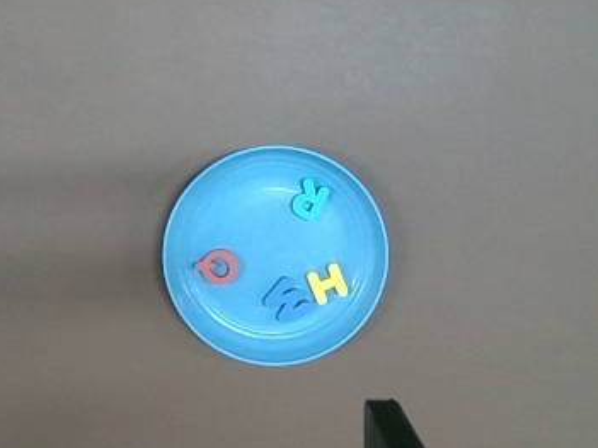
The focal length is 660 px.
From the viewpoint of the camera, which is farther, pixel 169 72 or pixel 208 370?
pixel 208 370

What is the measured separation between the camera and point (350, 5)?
1.878 ft

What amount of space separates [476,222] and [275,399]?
246 millimetres

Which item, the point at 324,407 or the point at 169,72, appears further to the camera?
the point at 324,407

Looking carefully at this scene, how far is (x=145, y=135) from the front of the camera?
575mm

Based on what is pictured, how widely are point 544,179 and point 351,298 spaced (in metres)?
0.203

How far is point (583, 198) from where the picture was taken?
2.052 feet

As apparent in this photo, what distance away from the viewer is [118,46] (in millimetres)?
558

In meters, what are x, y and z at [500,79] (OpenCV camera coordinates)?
(0.175, -0.129, 0.598)

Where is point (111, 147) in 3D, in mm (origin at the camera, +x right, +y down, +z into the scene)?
(-169, -69, 574)

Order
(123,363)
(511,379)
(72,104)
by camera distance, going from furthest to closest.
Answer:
(511,379)
(123,363)
(72,104)

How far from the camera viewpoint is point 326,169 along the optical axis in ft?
1.911

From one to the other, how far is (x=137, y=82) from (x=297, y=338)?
27.1 cm

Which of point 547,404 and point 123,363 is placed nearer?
point 123,363

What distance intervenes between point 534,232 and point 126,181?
370 mm

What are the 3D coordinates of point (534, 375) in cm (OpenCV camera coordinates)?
(21.4, 13.9, 65.3)

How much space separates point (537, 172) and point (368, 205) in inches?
6.19

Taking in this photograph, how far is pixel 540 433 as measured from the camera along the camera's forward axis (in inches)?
26.18

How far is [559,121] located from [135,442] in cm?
48.8

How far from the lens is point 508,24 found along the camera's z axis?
589mm

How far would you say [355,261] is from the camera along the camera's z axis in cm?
60.9

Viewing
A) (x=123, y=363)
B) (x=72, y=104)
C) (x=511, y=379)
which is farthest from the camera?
(x=511, y=379)

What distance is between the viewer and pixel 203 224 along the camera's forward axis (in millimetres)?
591
